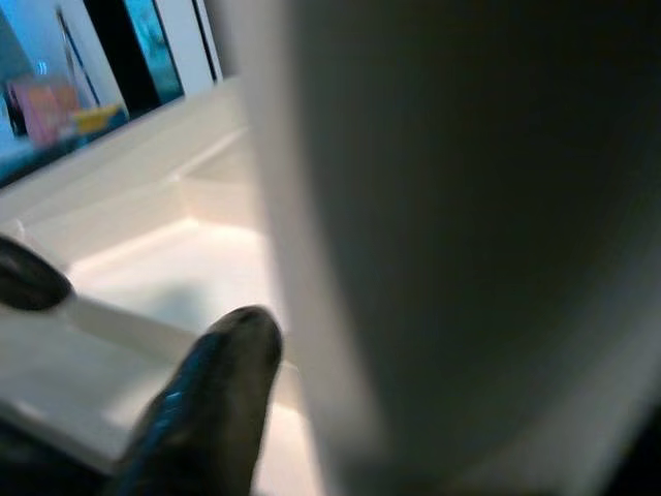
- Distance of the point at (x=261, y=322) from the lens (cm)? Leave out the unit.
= 9.0
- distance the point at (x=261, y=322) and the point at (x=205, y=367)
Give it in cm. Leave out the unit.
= 2.1
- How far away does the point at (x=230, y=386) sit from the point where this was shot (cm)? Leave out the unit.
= 7.0
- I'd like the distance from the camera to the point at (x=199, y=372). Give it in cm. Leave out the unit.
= 7.0
